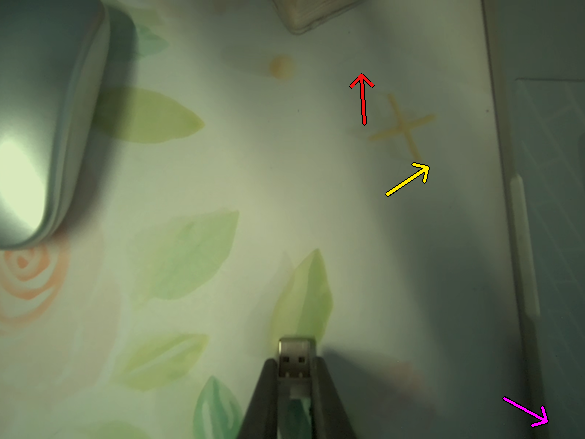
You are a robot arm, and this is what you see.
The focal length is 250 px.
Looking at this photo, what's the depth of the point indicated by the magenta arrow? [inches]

3.8 inches.

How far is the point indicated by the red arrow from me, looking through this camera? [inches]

4.9 inches.

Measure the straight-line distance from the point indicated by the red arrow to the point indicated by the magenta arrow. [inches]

6.2 inches.

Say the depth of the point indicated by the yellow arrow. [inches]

4.6 inches.

